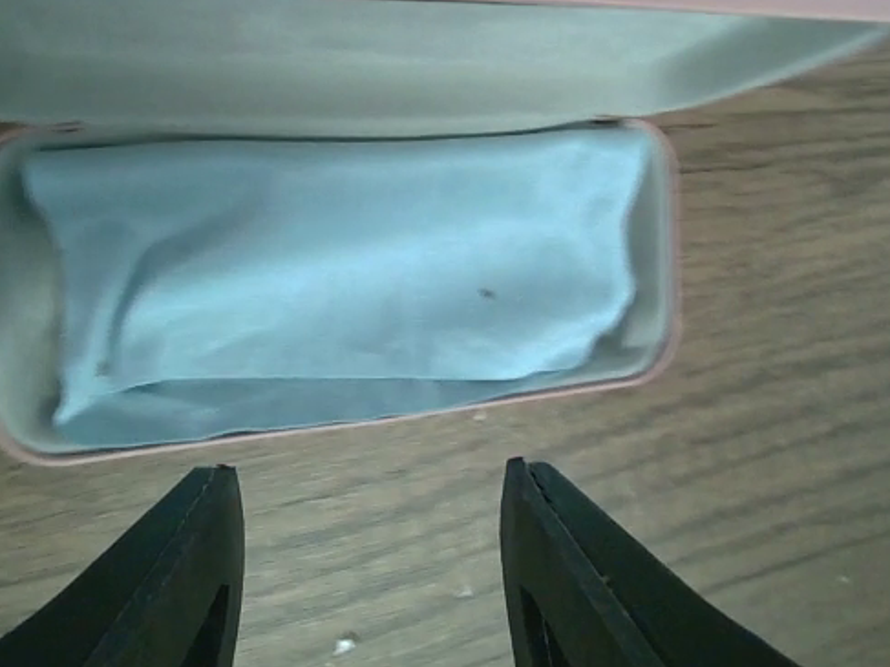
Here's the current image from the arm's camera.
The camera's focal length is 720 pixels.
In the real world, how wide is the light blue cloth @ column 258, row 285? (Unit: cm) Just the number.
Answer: 6.3
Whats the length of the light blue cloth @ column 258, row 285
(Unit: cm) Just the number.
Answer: 13.5
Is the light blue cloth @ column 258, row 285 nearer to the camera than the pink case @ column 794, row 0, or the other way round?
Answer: pink case
